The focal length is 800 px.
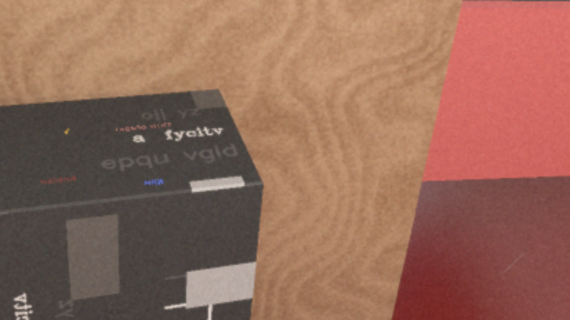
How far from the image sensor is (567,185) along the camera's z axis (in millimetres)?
677

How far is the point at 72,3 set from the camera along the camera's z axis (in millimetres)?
290

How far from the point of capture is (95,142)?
27.6 cm

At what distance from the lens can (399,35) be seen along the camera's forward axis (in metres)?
0.323

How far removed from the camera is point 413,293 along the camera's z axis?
1.817 ft

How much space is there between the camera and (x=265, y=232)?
1.219 feet

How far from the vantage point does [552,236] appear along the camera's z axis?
24.36 inches

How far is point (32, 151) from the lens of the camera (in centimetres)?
26.8

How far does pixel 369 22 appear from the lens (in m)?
0.317
